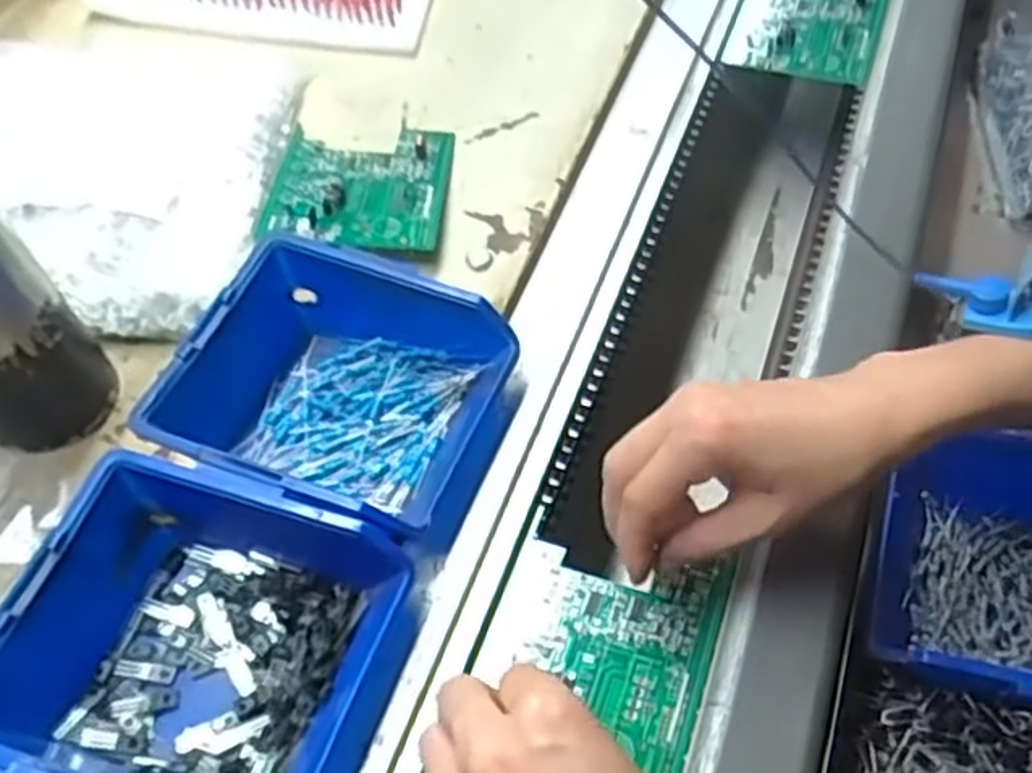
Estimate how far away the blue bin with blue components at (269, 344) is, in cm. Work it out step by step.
Edges: (196, 326), (497, 449)
Real span ≈ 15.2 cm
Span in pixels = sqrt((497 - 196)^2 + (449 - 326)^2) = 325 px
Focal length ≈ 920 px
Distance from the camera = focal length * real span / span in pixels = 920 * 15.2 / 325 = 43.0 cm
